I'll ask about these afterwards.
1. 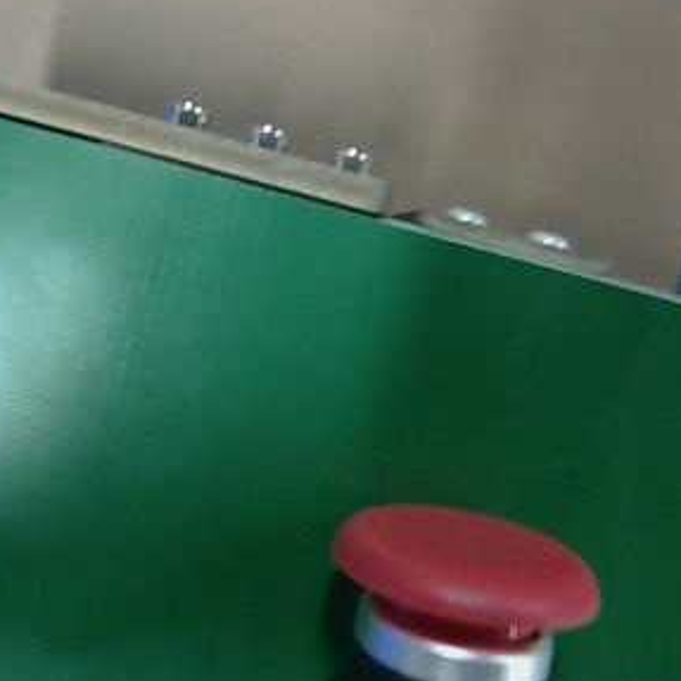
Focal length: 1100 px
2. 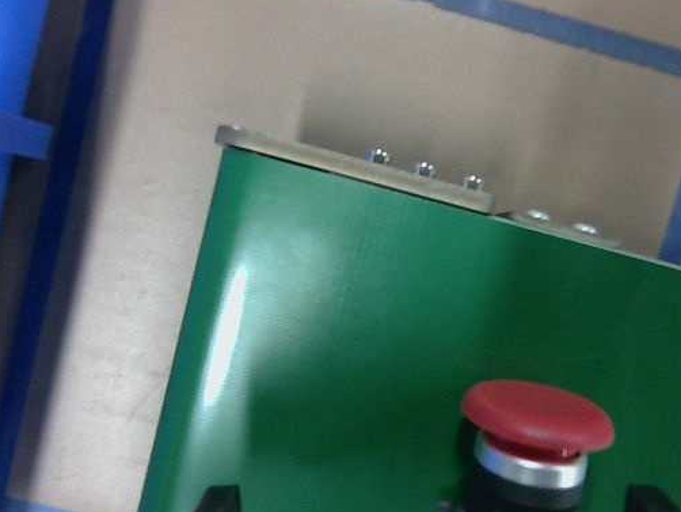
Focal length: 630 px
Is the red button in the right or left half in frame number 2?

right

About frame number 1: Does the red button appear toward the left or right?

right

